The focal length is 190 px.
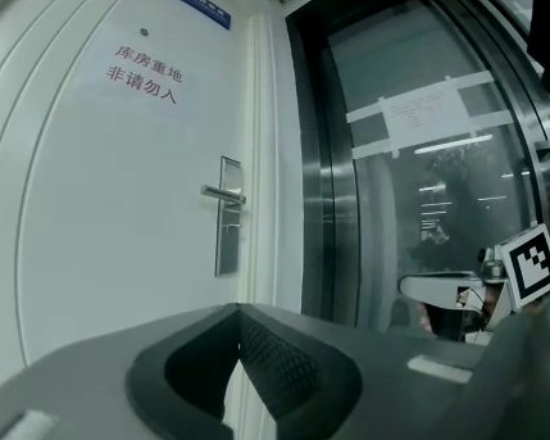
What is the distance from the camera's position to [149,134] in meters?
0.358

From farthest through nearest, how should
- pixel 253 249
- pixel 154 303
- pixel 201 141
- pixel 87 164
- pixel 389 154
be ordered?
pixel 389 154
pixel 253 249
pixel 201 141
pixel 154 303
pixel 87 164

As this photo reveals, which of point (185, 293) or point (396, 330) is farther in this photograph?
point (396, 330)

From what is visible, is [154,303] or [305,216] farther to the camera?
[305,216]

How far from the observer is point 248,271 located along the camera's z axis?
0.538m

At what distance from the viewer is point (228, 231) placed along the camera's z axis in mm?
517

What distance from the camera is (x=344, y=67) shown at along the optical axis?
84.2 centimetres

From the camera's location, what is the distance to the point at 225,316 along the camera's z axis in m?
0.093

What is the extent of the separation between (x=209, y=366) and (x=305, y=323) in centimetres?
5.0

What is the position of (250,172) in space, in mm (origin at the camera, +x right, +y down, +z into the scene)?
(-72, -145, 574)

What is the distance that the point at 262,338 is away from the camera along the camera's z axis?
0.279ft

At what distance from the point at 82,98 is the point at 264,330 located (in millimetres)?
513

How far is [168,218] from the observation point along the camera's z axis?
1.289 ft

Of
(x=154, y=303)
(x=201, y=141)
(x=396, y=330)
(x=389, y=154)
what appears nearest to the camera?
(x=154, y=303)

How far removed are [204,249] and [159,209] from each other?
5.93 inches

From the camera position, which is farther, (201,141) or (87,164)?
(201,141)

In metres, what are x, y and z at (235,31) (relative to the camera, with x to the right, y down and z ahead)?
(-0.134, -0.799, 0.599)

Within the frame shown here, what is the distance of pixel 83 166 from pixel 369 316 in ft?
3.247

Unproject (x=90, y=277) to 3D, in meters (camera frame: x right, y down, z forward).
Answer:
(-0.339, 0.116, 0.257)

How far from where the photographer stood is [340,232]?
80.3cm

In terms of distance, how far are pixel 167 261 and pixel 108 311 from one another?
164 mm

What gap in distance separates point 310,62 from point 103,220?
3.807 ft

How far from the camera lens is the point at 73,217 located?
0.784 ft
